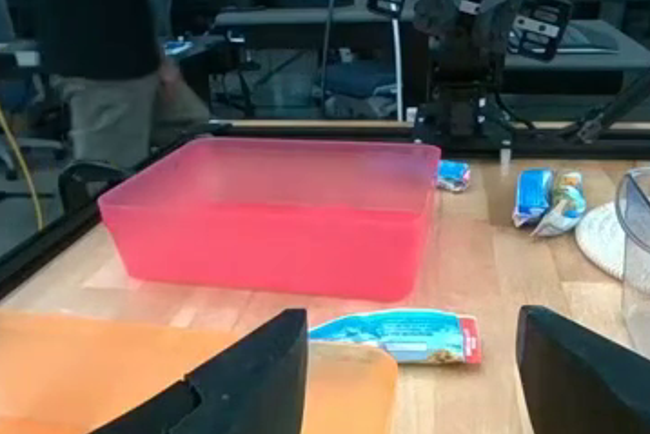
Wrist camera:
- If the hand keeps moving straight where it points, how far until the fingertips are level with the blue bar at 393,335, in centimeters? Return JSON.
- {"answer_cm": 22.3}
